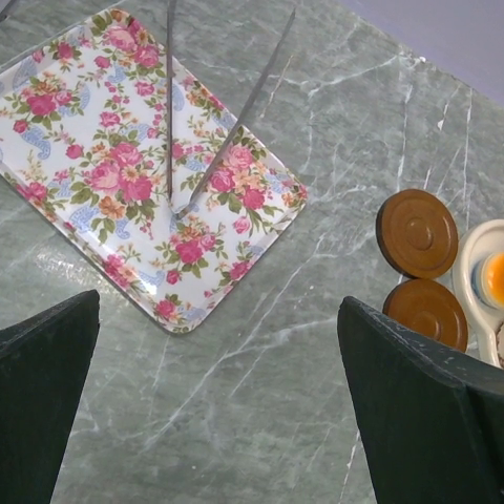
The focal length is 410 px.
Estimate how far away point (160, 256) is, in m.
0.40
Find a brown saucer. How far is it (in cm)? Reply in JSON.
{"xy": [420, 305], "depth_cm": 46.4}
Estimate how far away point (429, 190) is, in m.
0.52
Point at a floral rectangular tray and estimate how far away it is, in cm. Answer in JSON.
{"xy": [68, 123], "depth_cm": 40.1}
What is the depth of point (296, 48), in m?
0.51
